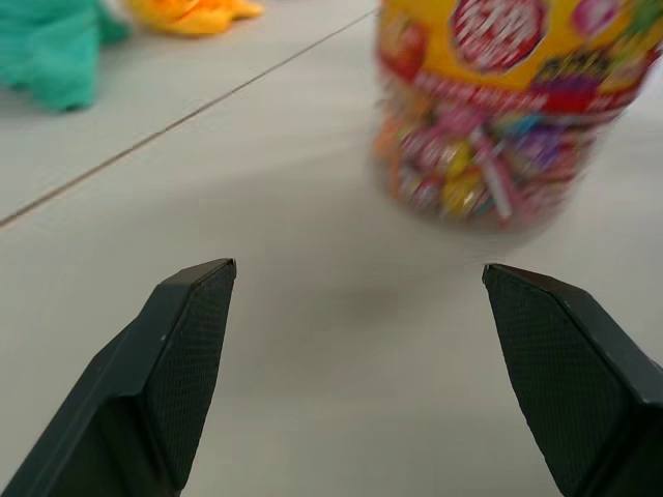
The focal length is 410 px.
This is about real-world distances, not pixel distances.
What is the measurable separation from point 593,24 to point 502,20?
0.029 m

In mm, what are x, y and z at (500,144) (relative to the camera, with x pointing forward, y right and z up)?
(183, 76, 47)

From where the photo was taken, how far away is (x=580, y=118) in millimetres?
162

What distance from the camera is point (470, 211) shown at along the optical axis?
0.691 ft

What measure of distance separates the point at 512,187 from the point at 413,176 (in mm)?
49

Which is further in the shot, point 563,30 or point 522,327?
point 563,30

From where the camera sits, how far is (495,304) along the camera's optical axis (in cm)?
10.1

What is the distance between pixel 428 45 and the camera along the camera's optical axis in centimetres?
16.6

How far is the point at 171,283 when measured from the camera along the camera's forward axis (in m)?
0.076

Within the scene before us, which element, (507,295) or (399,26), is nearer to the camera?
(507,295)

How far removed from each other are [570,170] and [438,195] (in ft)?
0.198

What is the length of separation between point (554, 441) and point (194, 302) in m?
0.068

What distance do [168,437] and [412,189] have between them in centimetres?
18.2

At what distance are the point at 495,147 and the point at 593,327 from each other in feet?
0.448

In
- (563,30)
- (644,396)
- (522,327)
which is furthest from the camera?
(563,30)

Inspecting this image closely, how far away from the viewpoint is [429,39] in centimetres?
16.4

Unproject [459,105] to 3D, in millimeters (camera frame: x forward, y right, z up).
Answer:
(176, 56, 63)

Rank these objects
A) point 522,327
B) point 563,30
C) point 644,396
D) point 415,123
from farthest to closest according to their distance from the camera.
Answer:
point 415,123
point 563,30
point 522,327
point 644,396

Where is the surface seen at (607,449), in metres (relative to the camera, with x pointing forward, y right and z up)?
(0.060, 0.041, -0.030)

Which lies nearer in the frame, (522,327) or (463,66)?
(522,327)

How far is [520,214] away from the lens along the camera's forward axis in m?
0.204

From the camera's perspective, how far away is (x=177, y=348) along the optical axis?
6.5 cm

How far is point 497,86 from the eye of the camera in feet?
0.532
